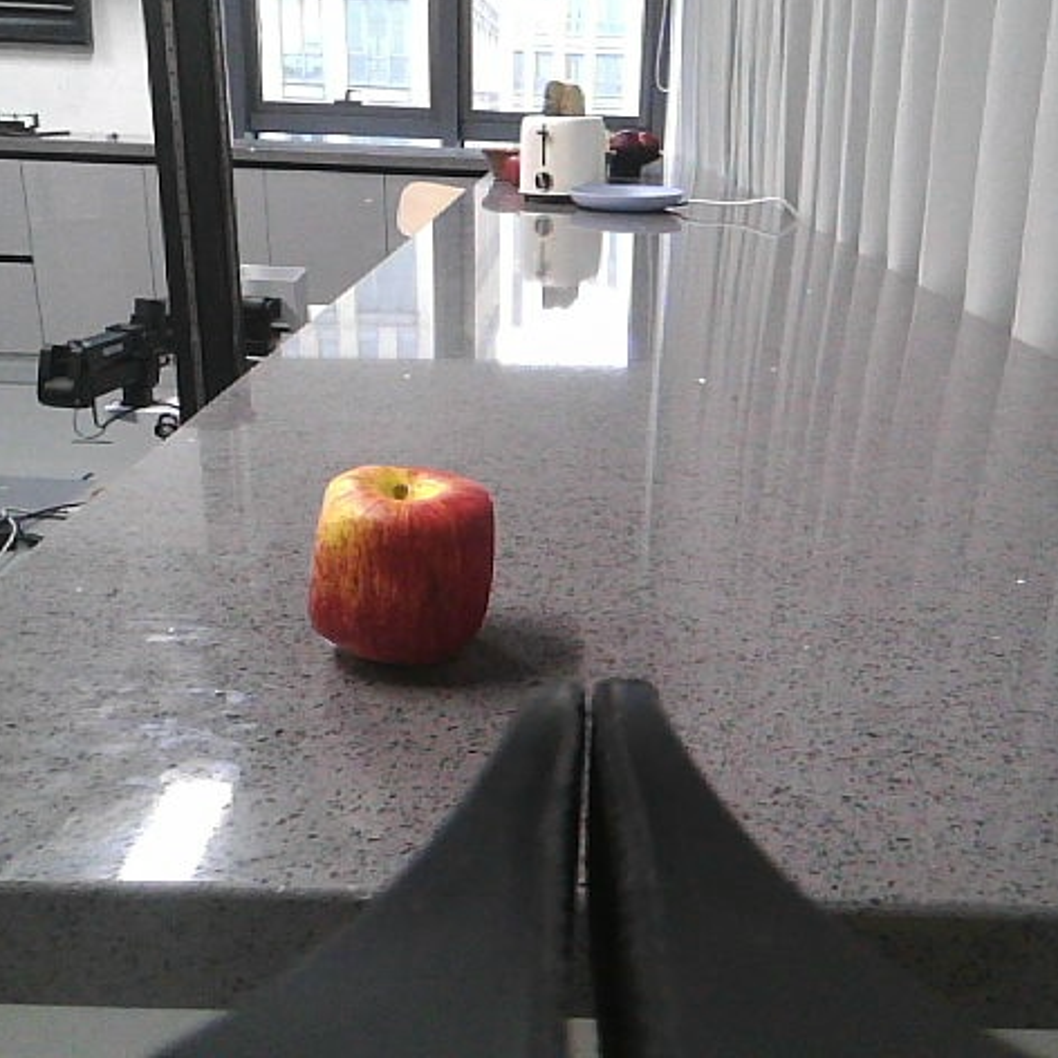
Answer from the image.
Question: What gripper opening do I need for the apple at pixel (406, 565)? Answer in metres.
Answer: ~0.063 metres.

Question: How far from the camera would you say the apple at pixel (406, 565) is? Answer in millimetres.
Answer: ~378 millimetres.

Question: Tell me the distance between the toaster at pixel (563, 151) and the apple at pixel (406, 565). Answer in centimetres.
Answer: ~193.8 centimetres.

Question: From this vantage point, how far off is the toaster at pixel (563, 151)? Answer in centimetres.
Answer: ~219.4 centimetres.

